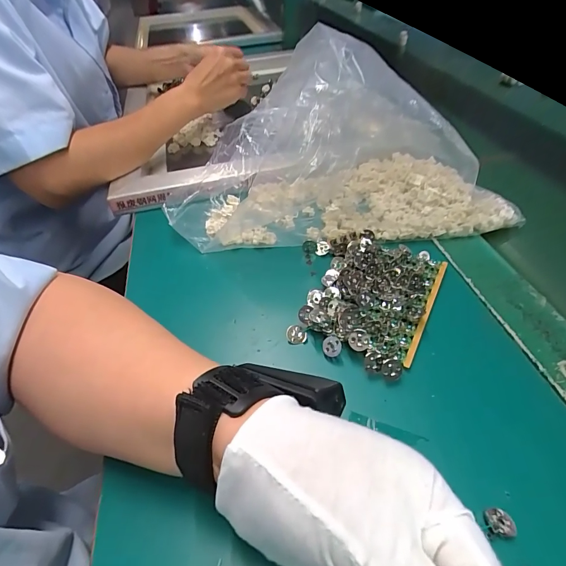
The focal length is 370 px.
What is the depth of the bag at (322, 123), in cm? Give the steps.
Endpoints: (162, 209), (520, 211)
Physical size ~ 37.7 cm
Size in the image = sqrt((520 - 162)**2 + (211 - 209)**2) = 358 px
Depth = focal length * physical size / size in the image = 370 * 37.7 / 358 = 39.0 cm
